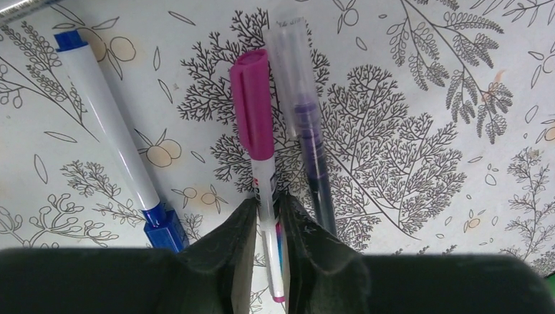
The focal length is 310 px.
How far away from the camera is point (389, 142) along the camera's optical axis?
0.473ft

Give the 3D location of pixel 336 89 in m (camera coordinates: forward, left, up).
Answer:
(0.127, -0.024, 0.027)

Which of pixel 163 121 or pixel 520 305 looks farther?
pixel 163 121

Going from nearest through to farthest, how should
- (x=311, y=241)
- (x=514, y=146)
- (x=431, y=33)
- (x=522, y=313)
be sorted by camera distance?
(x=522, y=313), (x=311, y=241), (x=431, y=33), (x=514, y=146)

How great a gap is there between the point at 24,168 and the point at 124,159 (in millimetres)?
43

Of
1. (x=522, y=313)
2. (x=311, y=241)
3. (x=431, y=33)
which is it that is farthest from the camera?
(x=431, y=33)

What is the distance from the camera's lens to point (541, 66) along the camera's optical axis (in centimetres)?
13.6

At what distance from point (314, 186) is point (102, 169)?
9.2 centimetres

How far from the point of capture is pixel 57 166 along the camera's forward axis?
0.124m

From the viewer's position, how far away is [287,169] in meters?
0.141

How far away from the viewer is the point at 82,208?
0.136 m

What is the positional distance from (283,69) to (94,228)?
0.375 feet

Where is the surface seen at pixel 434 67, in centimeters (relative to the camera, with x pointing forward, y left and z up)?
(12.8, -6.5, 3.7)

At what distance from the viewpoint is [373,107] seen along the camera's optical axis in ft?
0.438

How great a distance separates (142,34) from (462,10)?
0.118 m

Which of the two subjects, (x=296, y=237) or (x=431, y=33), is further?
(x=431, y=33)

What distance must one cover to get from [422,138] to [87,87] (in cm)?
14.0

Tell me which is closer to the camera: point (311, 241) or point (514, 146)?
point (311, 241)

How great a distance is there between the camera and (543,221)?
0.195 m

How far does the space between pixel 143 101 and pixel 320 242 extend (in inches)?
3.27

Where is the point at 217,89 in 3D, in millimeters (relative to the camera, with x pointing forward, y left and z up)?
(119, 23, 26)

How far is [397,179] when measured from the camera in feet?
0.515

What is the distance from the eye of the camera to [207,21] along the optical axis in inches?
4.18
